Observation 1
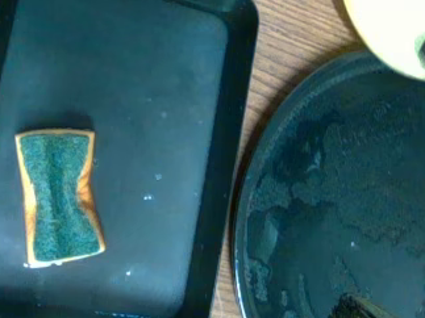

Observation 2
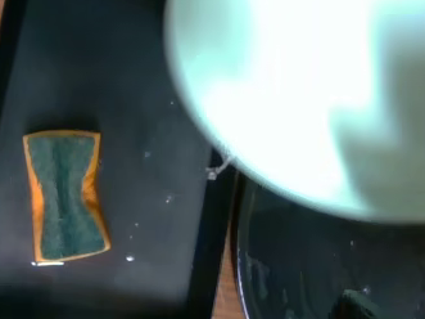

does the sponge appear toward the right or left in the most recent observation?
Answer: left
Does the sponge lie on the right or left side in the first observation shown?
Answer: left
